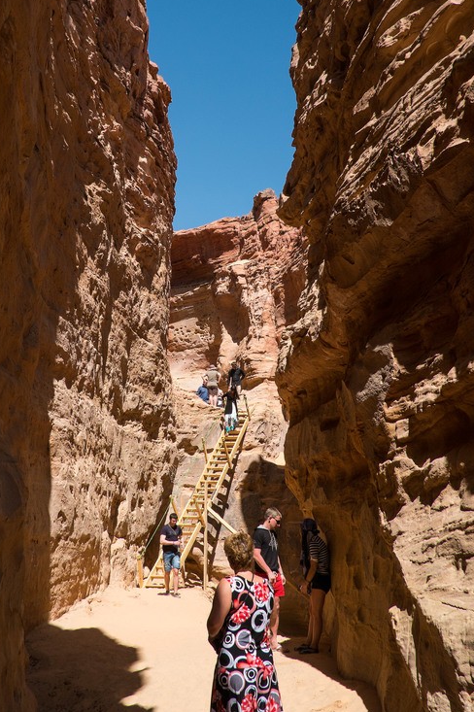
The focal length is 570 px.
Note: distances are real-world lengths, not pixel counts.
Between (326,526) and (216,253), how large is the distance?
21182 mm

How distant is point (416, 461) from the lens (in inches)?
164

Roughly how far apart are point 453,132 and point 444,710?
3.41 m

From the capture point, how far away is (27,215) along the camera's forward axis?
521 cm

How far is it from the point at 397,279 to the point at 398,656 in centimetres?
287

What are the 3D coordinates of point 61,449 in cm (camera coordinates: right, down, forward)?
(-216, 115, 701)

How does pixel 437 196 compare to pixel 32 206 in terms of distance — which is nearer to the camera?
pixel 437 196

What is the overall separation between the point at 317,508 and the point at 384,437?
293cm

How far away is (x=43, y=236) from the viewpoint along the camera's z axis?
6102 mm

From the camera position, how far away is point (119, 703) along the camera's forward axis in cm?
487

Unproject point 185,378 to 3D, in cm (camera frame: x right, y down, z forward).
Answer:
(-226, 97, 2473)

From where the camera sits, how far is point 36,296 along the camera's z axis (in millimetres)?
5426

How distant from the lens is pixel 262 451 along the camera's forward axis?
14.2 meters

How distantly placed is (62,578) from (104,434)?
2403 millimetres

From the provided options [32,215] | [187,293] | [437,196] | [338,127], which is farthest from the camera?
[187,293]

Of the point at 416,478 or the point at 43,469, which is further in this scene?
the point at 43,469

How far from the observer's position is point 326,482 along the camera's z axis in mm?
6960

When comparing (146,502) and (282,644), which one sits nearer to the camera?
(282,644)

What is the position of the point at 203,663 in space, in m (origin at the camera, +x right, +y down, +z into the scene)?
(-0.35, 3.23, 6.04)

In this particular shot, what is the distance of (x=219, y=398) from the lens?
791 inches

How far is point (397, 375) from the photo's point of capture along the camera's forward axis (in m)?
4.41

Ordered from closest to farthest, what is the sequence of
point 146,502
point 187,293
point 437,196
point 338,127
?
point 437,196 → point 338,127 → point 146,502 → point 187,293

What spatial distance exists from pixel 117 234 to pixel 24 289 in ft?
17.1
